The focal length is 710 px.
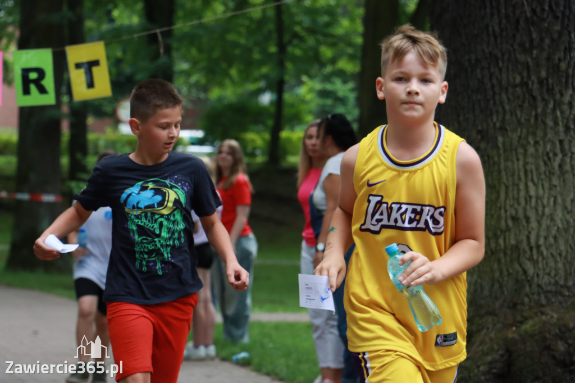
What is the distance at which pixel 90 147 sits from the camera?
31375 mm

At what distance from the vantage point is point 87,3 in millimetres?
19812

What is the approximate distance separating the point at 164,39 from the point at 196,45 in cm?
217

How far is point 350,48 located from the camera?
64.3 feet

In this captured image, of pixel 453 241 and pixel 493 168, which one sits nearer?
pixel 453 241

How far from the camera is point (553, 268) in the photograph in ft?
15.7

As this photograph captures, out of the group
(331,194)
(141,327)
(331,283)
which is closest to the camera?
(331,283)

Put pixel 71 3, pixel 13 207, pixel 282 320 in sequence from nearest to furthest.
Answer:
pixel 282 320, pixel 71 3, pixel 13 207

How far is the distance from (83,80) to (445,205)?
5682 millimetres

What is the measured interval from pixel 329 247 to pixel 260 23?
18.2 meters

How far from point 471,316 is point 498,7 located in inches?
87.2

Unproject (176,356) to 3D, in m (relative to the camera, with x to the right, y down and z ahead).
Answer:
(-0.62, 0.92, 3.94)

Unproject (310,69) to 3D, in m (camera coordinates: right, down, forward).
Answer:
(0.64, -3.44, 19.98)

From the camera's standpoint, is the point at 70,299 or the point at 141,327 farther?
the point at 70,299

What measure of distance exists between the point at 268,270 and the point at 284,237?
18.4 feet

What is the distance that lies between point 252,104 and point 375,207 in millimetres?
23236

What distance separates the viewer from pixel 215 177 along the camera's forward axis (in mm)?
8086

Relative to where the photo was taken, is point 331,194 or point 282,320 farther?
point 282,320

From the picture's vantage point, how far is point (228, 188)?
7793 mm

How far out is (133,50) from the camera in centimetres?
1788

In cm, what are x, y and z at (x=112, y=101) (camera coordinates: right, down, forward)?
(-383, -197, 1545)

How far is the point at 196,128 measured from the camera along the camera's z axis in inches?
1119

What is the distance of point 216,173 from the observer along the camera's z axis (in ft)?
26.5
